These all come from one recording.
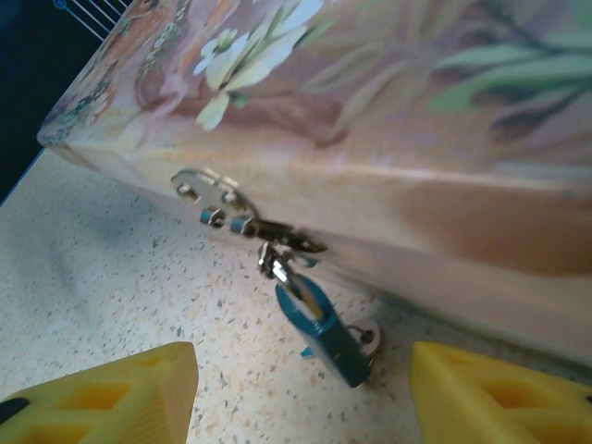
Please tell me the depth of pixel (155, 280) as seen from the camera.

Depth: 0.205 metres.

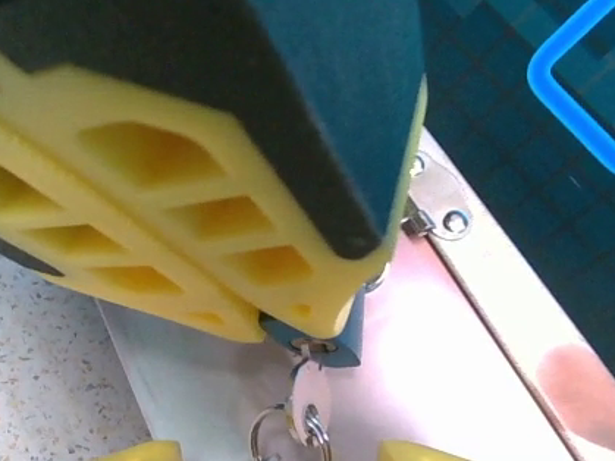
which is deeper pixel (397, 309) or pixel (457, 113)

Pixel (457, 113).

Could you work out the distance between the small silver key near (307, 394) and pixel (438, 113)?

They're about 0.467 metres apart.

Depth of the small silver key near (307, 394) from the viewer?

The camera is 0.098 metres from the small silver key near (307, 394).

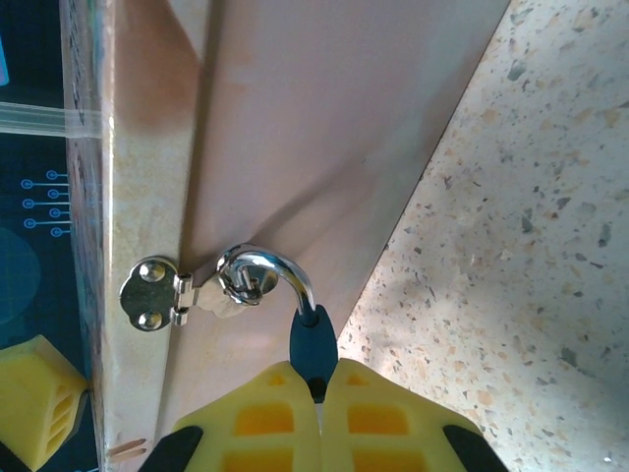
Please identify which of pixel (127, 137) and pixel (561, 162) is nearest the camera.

Pixel (127, 137) is closest.

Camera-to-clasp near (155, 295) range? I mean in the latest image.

Its depth is about 0.084 metres.

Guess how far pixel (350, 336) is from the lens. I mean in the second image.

Pixel (350, 336) sits about 0.099 metres away.

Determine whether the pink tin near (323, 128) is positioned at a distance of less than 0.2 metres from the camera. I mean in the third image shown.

yes

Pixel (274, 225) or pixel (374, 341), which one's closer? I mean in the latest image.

Pixel (274, 225).

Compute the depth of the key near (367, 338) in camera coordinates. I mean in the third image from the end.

I'd estimate 0.118 metres.

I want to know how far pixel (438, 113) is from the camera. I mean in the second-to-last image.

Maybe 0.530 metres.

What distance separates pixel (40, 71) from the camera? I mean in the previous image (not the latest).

Looks like 0.039 metres.

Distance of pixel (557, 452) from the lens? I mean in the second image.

It's 0.103 metres away.

